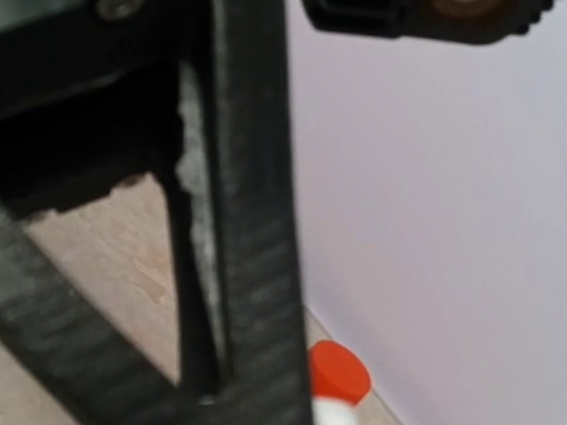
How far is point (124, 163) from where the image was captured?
119mm

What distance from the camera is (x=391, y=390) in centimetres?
70.1

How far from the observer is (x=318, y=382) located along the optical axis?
0.446 metres

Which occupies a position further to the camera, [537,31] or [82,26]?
[537,31]

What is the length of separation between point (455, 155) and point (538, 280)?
5.96 inches

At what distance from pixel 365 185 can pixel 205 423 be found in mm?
674

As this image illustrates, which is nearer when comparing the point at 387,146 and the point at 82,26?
the point at 82,26

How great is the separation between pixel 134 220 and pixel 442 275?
31.9cm

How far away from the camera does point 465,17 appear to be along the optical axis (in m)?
0.139

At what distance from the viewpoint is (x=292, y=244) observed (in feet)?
0.250

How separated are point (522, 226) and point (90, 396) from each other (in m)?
0.612

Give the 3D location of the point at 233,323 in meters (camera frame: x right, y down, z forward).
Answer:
(-0.005, 0.012, 0.072)

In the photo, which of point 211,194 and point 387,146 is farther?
point 387,146

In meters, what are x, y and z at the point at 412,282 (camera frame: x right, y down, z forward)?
(0.136, 0.073, 0.694)

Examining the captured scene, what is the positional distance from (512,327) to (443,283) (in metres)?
0.085

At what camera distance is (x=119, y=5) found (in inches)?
2.85

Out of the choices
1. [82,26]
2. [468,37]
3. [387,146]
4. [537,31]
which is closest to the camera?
[82,26]

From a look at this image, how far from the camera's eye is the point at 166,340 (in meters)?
0.546

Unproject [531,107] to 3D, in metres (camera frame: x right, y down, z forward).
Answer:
(0.239, -0.102, 0.623)

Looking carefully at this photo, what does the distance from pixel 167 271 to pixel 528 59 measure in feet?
1.333

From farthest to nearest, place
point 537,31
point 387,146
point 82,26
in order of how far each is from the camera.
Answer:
point 387,146
point 537,31
point 82,26

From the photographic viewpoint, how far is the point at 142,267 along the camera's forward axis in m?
0.609

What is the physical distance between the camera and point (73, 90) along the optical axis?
3.25 inches
